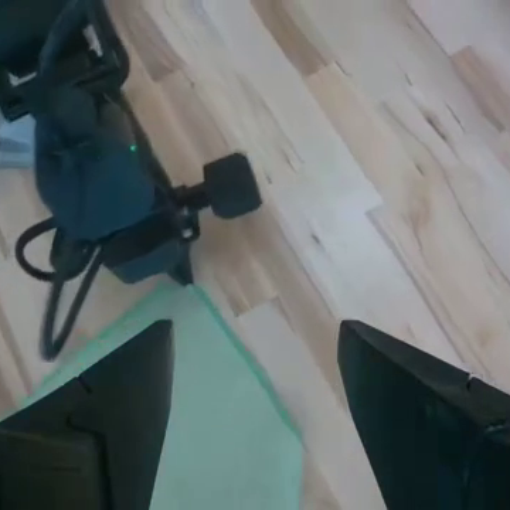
Operator: Along the approach direction, how far must the gripper still advance to reach the light green towel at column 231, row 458? Use centimeters. Digits only.
Robot: 22.9
Operator: The light green towel relative to the end effector axis, up/down, as seen from the wrist camera? Use centimeters. Digits only. Positive means up.
Robot: -25.9
